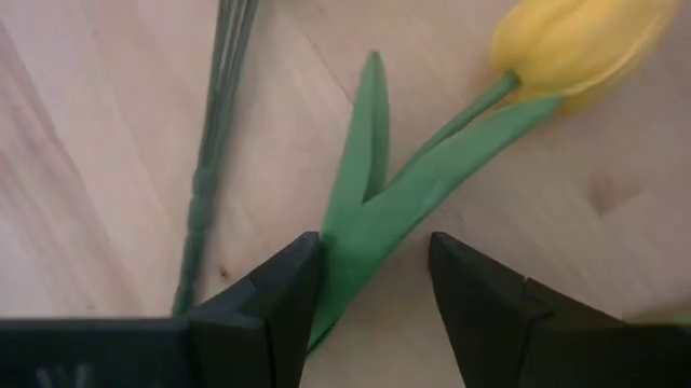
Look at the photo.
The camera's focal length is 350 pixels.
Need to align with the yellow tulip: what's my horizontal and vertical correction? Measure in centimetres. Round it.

5 centimetres to the right and 6 centimetres up should do it.

